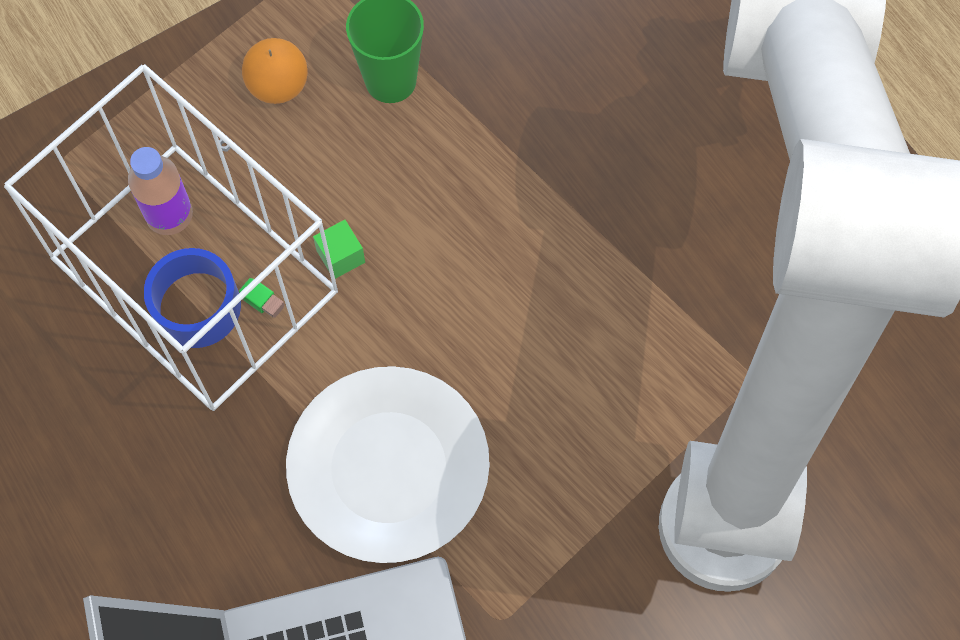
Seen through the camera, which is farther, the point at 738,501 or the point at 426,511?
the point at 426,511

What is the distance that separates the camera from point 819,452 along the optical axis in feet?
5.146

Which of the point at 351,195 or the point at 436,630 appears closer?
the point at 436,630

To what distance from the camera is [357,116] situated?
5.599 ft

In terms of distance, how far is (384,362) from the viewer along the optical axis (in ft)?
5.262

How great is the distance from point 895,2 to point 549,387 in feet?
4.727

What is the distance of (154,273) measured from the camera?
1.588m

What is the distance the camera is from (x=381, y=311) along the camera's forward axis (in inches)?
63.94

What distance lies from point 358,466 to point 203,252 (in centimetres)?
27.1

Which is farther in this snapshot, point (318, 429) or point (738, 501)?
point (318, 429)

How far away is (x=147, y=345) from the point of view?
1.601 meters

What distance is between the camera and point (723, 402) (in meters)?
1.588

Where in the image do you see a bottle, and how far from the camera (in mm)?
(159, 192), 1572 mm

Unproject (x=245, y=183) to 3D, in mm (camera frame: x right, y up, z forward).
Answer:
(-251, 146, 1678)

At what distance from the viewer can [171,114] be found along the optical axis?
1708 millimetres

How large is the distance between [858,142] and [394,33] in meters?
0.801

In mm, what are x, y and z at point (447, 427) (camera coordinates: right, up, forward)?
(-33, -108, 1569)

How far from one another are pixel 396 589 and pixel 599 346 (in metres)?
0.325
